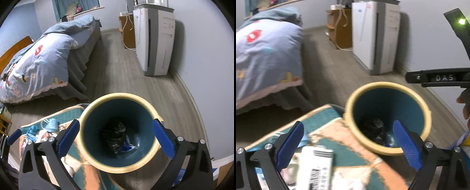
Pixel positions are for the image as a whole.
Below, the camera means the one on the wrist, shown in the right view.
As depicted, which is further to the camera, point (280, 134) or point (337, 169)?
point (280, 134)

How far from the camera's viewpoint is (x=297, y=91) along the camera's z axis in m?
0.496

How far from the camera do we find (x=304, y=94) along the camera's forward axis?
55.8 cm

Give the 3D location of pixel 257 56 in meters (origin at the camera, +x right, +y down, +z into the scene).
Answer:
(-0.339, -0.132, 0.292)

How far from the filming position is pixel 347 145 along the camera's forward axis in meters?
0.274

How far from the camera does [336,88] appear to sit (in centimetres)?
80.5

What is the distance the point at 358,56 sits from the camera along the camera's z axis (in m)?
1.039

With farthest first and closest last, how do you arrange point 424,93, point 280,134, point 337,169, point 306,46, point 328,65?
point 306,46, point 328,65, point 424,93, point 280,134, point 337,169

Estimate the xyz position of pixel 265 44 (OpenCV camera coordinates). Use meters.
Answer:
(-0.307, -0.176, 0.291)

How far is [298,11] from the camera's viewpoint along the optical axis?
78.24 inches

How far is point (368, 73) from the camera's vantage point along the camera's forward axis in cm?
92.8

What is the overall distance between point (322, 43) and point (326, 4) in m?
1.508

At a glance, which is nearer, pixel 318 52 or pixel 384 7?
pixel 384 7

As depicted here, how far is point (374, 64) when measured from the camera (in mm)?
854

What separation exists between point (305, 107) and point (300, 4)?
8.911ft

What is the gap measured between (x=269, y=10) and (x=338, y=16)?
32.31 inches

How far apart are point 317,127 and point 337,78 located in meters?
0.614

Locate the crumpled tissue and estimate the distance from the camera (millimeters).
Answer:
(350,189), 186 millimeters
